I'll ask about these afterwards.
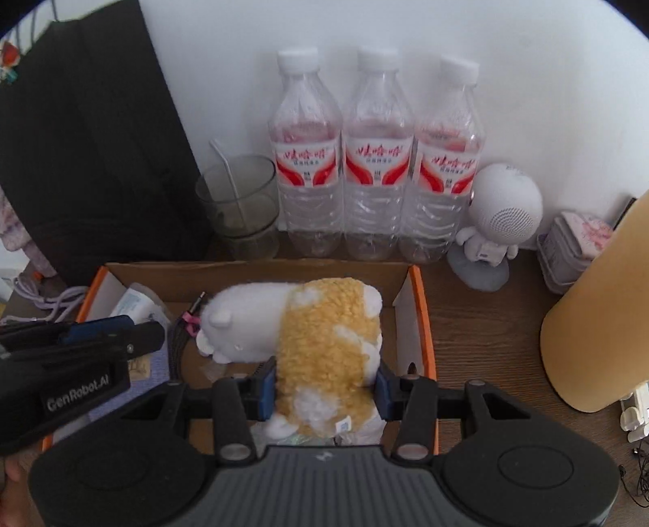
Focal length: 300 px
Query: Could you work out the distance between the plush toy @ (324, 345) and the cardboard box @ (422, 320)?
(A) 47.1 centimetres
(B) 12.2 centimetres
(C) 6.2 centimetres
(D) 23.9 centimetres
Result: B
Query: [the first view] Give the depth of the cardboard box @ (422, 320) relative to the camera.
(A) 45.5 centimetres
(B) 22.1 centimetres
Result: B
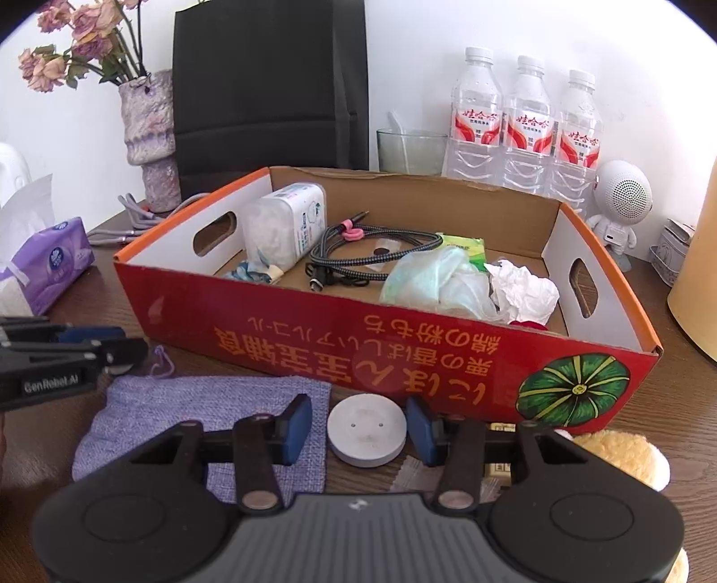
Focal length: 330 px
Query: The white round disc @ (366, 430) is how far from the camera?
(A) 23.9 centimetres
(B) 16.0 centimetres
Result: B
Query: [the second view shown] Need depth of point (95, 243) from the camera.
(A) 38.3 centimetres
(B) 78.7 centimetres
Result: A
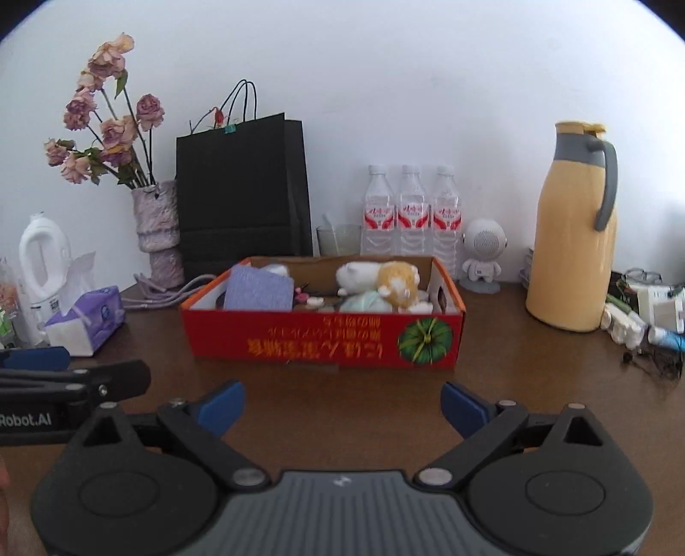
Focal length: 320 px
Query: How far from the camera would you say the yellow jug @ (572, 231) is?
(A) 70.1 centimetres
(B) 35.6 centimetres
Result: B
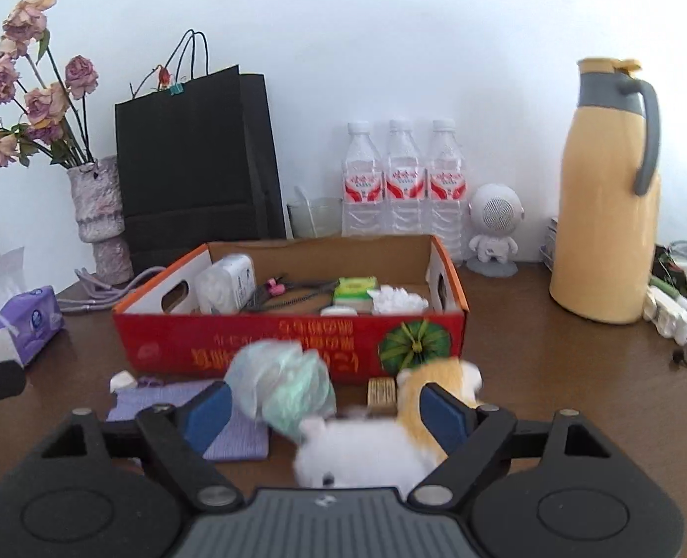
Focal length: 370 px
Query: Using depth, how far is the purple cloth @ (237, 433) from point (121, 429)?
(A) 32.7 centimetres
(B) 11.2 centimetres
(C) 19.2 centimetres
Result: C
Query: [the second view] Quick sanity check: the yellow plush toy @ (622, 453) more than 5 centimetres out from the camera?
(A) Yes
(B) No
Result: A
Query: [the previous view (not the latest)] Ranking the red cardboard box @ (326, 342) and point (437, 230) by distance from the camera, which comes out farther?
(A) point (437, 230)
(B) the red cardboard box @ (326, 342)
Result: A
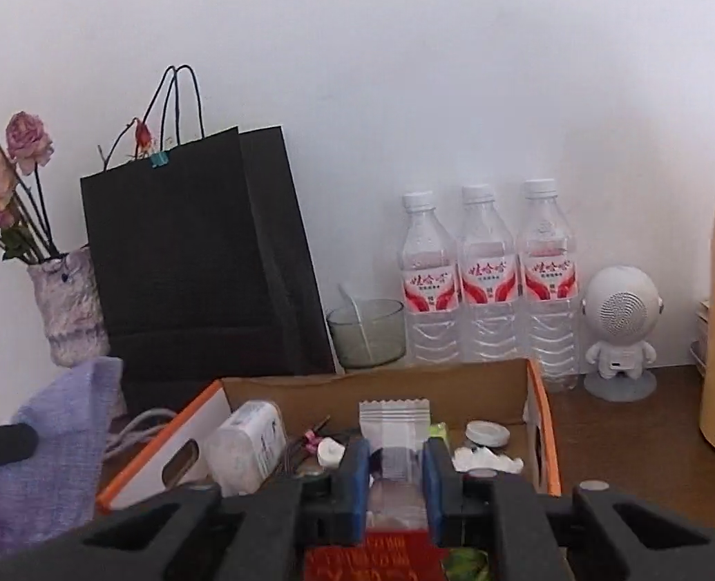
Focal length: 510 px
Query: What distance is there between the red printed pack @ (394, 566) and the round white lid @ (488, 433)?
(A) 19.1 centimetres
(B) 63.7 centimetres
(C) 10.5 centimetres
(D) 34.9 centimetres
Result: A
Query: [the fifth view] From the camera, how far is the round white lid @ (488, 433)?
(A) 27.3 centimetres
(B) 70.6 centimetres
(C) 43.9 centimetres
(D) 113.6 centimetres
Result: C
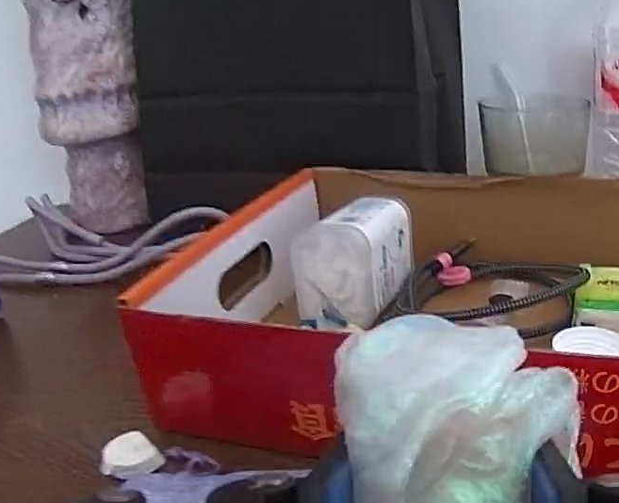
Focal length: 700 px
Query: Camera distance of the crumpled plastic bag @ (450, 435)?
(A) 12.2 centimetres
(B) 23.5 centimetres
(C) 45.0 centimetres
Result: A
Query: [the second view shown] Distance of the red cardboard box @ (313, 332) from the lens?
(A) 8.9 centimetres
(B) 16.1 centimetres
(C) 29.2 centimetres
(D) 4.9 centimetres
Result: B
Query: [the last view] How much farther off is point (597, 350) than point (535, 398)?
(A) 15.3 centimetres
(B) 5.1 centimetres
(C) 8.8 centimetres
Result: A
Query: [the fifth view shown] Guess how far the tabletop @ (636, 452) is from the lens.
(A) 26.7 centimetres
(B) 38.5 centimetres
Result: B
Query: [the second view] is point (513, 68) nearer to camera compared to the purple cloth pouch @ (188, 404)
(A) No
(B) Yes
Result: A
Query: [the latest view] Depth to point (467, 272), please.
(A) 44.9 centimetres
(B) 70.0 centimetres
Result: A
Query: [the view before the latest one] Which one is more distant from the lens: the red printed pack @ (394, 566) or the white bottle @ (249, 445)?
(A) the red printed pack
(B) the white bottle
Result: B
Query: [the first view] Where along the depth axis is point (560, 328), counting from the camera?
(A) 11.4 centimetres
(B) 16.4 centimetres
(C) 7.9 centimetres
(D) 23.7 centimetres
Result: D
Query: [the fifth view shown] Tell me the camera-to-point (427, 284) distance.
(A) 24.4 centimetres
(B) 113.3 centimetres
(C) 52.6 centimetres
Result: C
